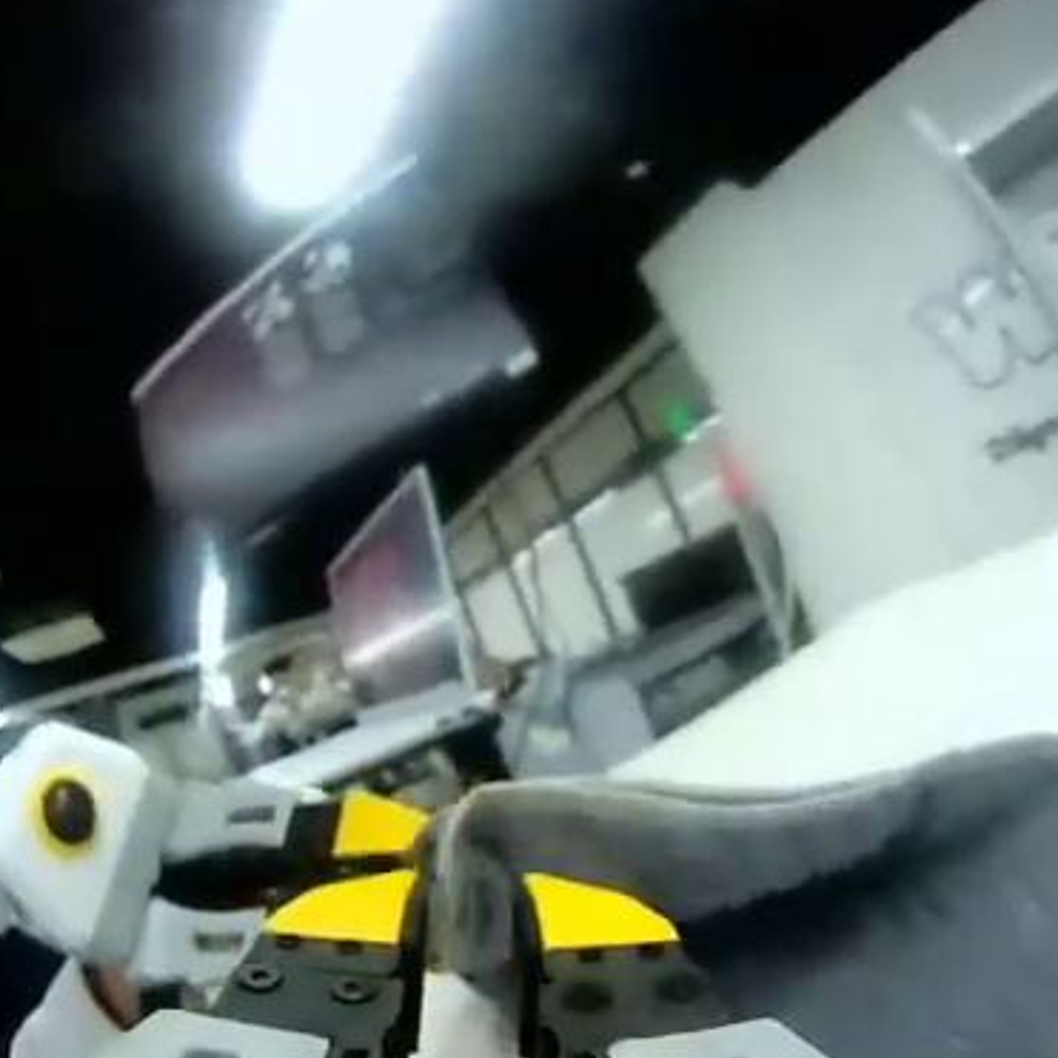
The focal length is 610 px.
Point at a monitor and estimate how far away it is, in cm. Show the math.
Position in the image: (397, 617)
Edge pixels: (371, 513), (416, 693)
Apparent size = √((416 - 371)² + (693 - 513)²) = 186 px
Physical size ≈ 22.6 cm
Depth = focal length · physical size / apparent size = 610 · 22.6 / 186 = 74.1 cm
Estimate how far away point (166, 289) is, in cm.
215.2
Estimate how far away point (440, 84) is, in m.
1.606
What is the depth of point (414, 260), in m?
0.620
